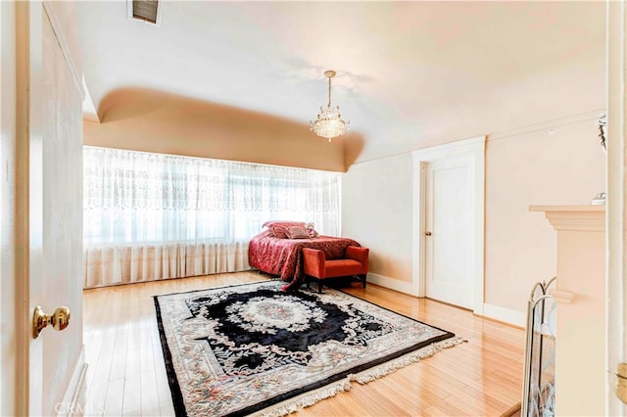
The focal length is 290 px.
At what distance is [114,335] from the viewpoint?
2.73m

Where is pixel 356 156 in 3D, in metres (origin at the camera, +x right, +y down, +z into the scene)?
(0.80, -0.98, 5.50)

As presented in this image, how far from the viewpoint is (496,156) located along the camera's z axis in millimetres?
3400

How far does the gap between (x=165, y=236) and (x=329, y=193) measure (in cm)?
327

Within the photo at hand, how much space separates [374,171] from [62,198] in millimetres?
4331

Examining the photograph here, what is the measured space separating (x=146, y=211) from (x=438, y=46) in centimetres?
460

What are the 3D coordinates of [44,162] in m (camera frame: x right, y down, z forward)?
(-1.08, -0.18, 1.19)

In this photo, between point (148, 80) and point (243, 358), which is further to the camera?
point (148, 80)

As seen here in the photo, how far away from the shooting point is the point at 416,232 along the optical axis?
14.0 feet

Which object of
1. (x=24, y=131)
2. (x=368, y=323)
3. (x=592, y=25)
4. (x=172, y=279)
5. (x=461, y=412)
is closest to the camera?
(x=24, y=131)

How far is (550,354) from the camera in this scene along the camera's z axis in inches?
47.1

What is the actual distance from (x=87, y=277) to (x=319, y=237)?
3.63 meters

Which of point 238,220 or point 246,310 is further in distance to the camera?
point 238,220

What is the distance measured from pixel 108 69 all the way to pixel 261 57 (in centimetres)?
170

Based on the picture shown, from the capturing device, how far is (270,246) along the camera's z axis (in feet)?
16.3

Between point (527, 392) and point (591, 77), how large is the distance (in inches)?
109

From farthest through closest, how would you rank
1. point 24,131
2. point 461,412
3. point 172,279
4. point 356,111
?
point 172,279, point 356,111, point 461,412, point 24,131

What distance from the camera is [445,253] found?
402cm

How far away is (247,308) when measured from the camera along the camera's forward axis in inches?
136

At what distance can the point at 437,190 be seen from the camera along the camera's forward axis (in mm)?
4137

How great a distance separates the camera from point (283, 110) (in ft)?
14.1

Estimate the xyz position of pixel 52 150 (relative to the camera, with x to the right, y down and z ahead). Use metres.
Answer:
(-1.17, -0.26, 1.33)
